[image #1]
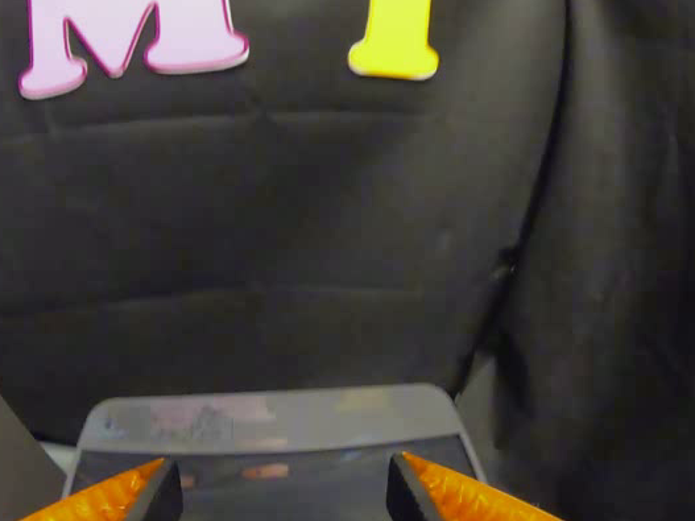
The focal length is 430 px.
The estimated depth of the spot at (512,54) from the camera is 51.8 centimeters.
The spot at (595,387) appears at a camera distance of 62.7 centimeters.
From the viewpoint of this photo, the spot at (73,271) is 52.6 centimeters away.
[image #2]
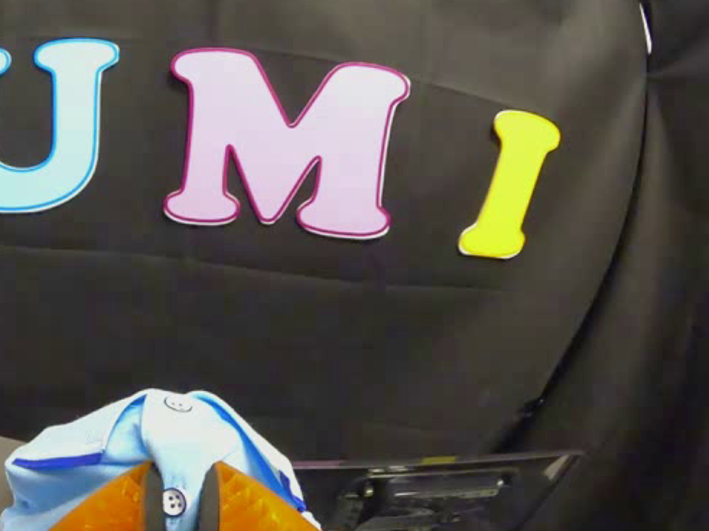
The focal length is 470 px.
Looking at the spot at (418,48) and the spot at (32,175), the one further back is the spot at (418,48).
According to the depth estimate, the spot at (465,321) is 88.7 centimeters from the camera.
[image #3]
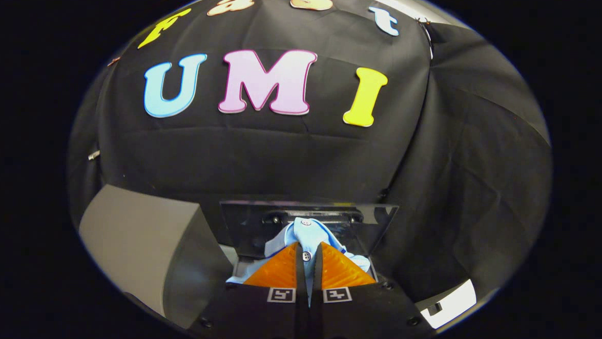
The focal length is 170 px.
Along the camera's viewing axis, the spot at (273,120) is 62.4 centimeters out.
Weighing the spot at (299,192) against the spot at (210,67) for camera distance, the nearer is the spot at (210,67).
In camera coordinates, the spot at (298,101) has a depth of 58.9 centimeters.
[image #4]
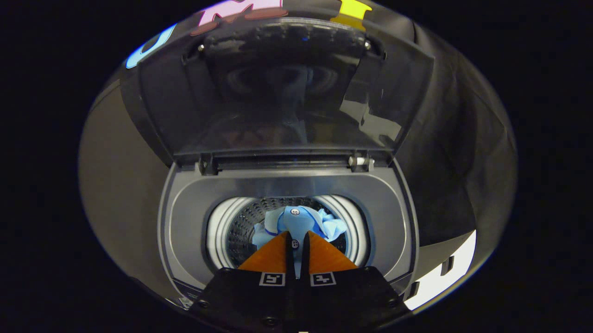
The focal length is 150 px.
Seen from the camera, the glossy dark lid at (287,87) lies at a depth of 15.4 centimeters.
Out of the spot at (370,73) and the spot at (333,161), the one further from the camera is the spot at (333,161).
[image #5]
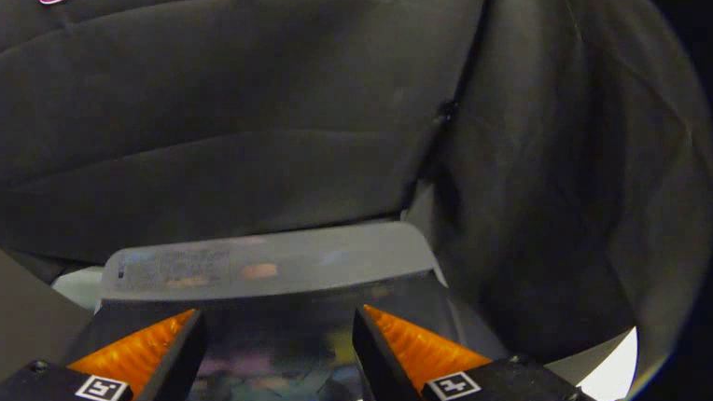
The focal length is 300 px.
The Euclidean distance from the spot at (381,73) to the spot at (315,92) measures 10.3 centimeters.
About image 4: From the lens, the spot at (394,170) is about 25.4 centimeters away.
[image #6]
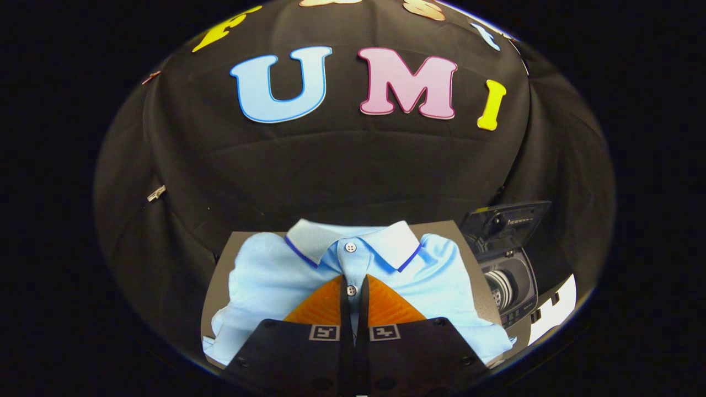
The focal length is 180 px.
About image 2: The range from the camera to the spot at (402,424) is 94.6 centimeters.
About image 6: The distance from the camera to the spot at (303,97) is 44.4 centimeters.
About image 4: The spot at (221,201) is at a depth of 27.4 centimeters.
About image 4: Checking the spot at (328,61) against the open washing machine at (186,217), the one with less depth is the spot at (328,61).
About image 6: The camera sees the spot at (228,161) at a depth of 53.0 centimeters.
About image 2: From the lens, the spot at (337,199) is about 72.2 centimeters away.
